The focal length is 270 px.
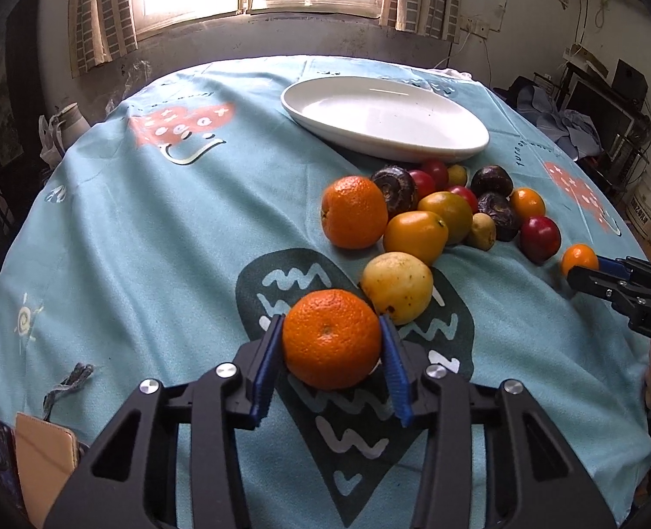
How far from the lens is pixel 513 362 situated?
4.91 inches

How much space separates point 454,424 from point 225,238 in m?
0.164

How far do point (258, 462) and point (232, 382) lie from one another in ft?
0.200

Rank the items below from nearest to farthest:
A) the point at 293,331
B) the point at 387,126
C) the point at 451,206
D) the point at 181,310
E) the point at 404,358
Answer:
the point at 404,358
the point at 293,331
the point at 181,310
the point at 451,206
the point at 387,126

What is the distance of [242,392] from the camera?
0.072 m

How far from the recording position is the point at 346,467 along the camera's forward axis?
99 millimetres

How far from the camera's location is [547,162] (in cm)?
28.3

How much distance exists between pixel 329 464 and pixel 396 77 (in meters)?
0.562

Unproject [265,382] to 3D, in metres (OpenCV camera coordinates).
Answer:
(-0.020, 0.039, 0.080)

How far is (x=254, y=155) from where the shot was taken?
0.754 ft

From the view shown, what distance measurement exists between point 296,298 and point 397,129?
0.811 ft

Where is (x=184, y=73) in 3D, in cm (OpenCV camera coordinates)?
(-33.9, -44.6, 44.6)

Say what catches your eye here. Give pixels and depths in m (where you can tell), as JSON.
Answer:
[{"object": "rough-skinned tangerine", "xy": [330, 324], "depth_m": 0.105}, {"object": "tan box", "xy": [43, 454]}]

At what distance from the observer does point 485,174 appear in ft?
0.655

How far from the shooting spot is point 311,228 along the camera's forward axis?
18.5 centimetres

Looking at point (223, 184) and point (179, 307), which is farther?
point (223, 184)

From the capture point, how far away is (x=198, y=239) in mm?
165

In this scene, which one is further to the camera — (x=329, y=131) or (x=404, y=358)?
(x=329, y=131)
